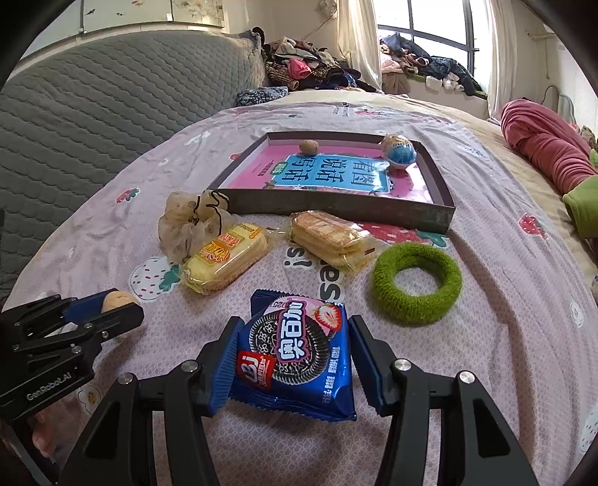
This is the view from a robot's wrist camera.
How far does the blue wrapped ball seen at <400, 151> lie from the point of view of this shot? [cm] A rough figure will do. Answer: Estimated at 28 centimetres.
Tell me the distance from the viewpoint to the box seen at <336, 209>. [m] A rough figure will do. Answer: 0.24 metres or so.
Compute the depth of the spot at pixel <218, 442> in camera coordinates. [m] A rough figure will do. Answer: Estimated at 0.10 metres.
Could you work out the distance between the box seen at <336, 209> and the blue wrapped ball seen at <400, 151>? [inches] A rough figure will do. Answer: Around 6 inches, point to point.
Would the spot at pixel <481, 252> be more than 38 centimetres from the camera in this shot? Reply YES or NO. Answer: NO
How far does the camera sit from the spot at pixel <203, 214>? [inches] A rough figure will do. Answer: It's about 9 inches away.
